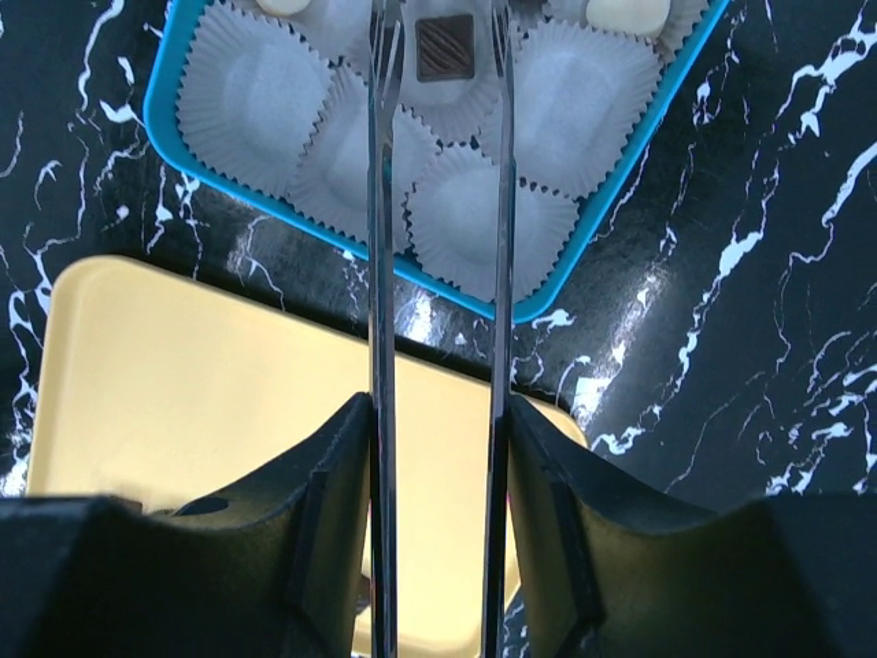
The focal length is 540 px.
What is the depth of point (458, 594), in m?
0.362
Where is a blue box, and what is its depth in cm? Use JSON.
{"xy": [159, 113], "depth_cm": 21.1}
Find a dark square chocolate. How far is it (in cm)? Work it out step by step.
Location: (446, 40)
Edges: (417, 49), (473, 47)
Apparent size = sqrt((473 - 417)^2 + (49 - 47)^2) = 56 px
True size ≈ 2.5 cm
Depth = focal length * true size / apparent size = 540 * 2.5 / 56 = 24.1 cm
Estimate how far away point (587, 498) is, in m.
0.075
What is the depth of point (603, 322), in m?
0.298
